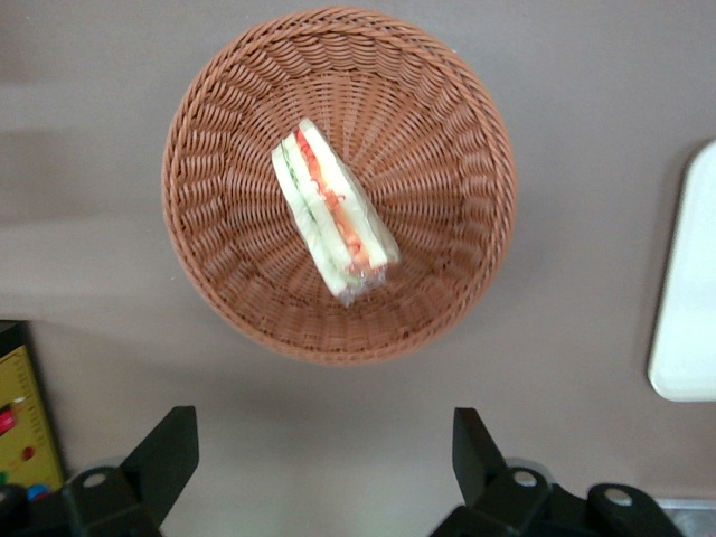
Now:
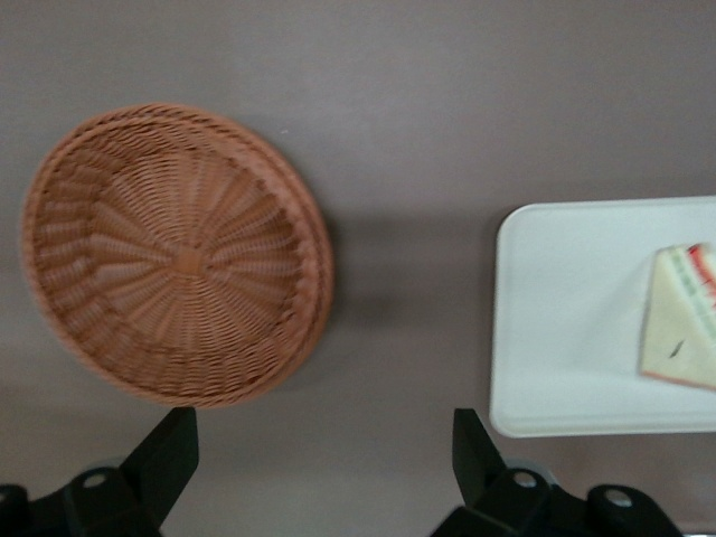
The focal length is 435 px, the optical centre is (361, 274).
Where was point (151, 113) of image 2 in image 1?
[325, 20]
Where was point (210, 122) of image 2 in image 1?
[392, 32]
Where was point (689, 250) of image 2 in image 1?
out of view
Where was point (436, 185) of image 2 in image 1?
[624, 117]
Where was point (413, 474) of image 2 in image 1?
[550, 442]
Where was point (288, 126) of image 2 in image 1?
[460, 46]
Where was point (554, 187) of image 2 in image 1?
out of view
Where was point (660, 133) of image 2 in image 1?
out of view
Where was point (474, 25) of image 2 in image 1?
out of view
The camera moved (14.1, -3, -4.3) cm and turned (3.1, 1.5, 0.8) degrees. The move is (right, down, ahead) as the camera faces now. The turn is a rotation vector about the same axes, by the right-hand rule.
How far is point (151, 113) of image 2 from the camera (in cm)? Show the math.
Same point in image 1: (325, 20)
Lens distortion: small
With the camera's turn undone = (325, 20) rotated by (-3.1, -1.5, -0.8) degrees = (311, 51)
Parallax in x = 311 - 151 = 160 px
Pixels from centre = 311 - 361 = -50 px
Depth = (focal length * move right - pixels from centre * move ahead) / parallax = (435 * 14.1 - (-50) * (-4.3)) / 160 = (6133.5 - 215) / 160 = 5918.5 / 160 = 37.0 cm
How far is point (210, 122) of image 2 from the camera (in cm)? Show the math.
Same point in image 1: (392, 32)
Lens distortion: small
With the camera's turn undone = (392, 32) rotated by (-3.1, -1.5, -0.8) degrees = (377, 62)
Parallax in x = 377 - 210 = 167 px
Pixels from centre = 377 - 361 = 16 px
Depth = (focal length * move right - pixels from centre * move ahead) / parallax = (435 * 14.1 - 16 * (-4.3)) / 167 = (6133.5 - (-68.8)) / 167 = 6202.3 / 167 = 37.1 cm
